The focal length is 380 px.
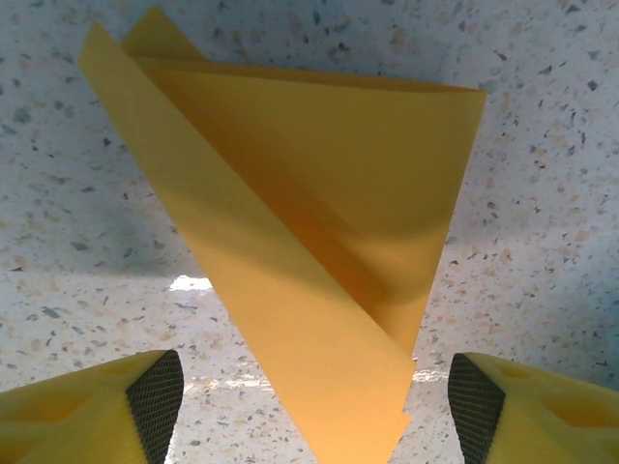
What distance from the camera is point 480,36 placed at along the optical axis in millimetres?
87

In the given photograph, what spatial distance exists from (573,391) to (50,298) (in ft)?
0.435

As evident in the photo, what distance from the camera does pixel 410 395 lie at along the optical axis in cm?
14.3

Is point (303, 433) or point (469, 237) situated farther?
point (303, 433)

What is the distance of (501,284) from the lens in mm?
122

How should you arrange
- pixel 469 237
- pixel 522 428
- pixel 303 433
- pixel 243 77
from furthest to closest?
pixel 303 433
pixel 469 237
pixel 243 77
pixel 522 428

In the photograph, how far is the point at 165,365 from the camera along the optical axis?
3.31 inches

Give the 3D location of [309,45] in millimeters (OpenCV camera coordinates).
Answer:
(0, -42, 85)

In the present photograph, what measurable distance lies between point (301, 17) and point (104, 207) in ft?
0.225

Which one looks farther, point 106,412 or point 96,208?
point 96,208

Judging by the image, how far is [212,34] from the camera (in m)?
0.083

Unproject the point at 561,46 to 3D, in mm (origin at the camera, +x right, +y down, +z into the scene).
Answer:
(61, -45, 90)

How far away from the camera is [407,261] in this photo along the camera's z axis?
0.106 meters

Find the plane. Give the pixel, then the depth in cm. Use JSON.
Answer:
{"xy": [319, 242], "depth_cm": 10.3}

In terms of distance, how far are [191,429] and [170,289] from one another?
6.5 cm

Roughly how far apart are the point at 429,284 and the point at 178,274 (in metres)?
0.074

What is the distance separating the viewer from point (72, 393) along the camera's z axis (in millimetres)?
70

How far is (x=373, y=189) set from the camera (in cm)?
9.6
